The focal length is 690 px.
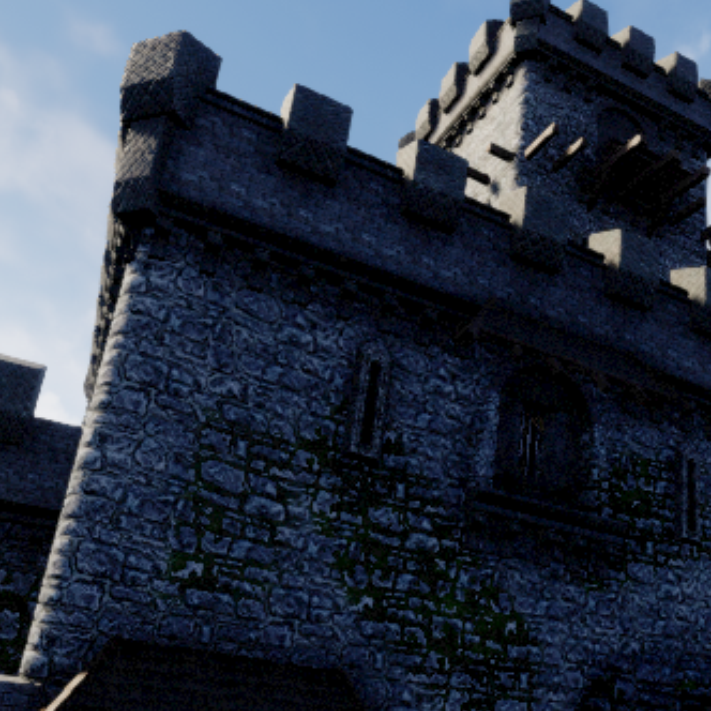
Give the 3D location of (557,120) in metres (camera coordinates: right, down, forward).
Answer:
(8.05, -9.13, 28.91)

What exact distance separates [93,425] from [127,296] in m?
2.68

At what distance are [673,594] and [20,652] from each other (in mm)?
15669

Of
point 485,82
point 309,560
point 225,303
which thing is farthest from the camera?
point 485,82

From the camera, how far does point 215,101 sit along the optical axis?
50.2ft

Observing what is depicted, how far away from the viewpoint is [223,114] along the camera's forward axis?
50.4 feet

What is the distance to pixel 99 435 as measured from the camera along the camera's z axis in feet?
41.2

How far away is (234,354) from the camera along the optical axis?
1402 centimetres

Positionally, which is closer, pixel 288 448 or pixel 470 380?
pixel 288 448

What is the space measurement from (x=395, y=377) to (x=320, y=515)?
3606 mm

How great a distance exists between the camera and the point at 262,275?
14.8m

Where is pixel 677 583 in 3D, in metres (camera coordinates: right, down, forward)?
(8.12, 5.75, 16.55)

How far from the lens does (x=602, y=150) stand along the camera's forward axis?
29.7 metres

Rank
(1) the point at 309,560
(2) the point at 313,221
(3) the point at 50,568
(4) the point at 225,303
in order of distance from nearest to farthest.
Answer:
(3) the point at 50,568 < (1) the point at 309,560 < (4) the point at 225,303 < (2) the point at 313,221

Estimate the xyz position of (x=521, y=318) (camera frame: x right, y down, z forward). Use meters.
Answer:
(3.96, -0.82, 16.65)

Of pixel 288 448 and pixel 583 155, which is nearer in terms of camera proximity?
pixel 288 448

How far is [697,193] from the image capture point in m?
31.1

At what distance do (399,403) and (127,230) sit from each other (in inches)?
262

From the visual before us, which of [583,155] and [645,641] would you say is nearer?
[645,641]

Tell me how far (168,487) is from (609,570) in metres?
10.5

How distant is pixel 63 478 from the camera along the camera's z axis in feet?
52.5

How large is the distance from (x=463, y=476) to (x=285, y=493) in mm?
4197

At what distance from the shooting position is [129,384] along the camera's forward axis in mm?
12978
